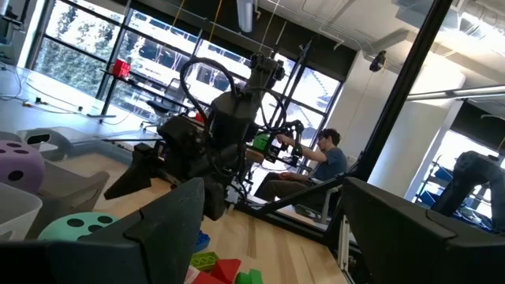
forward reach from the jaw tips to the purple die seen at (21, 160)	22.6 cm.
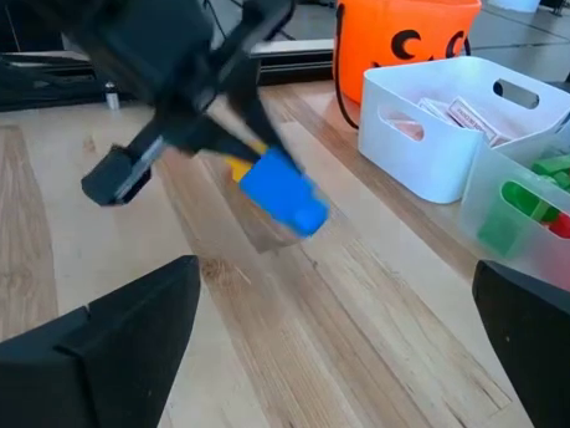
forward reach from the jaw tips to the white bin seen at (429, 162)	25.3 cm.
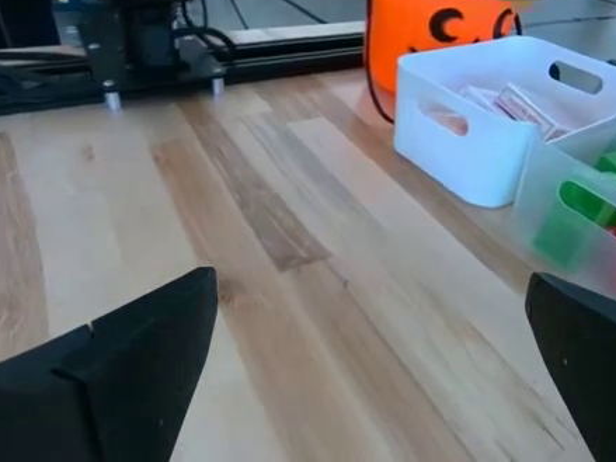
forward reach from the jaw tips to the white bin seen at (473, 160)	24.8 cm.
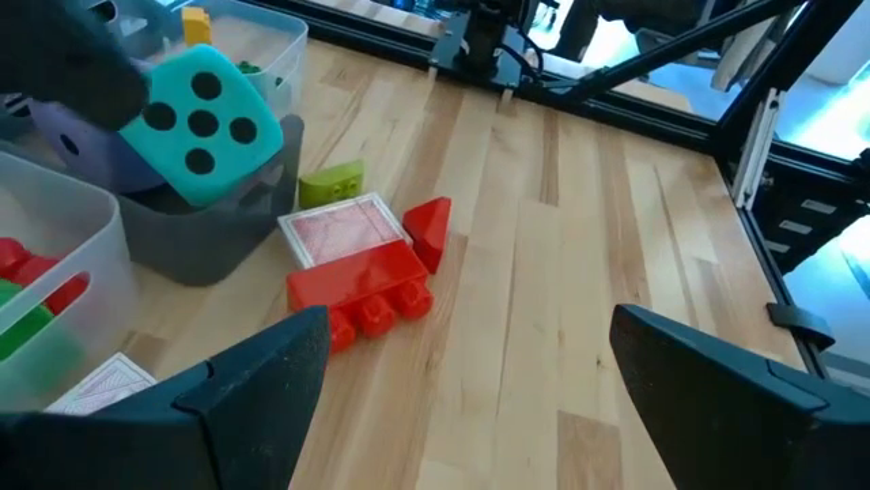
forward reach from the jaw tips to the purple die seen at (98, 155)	22.5 cm.
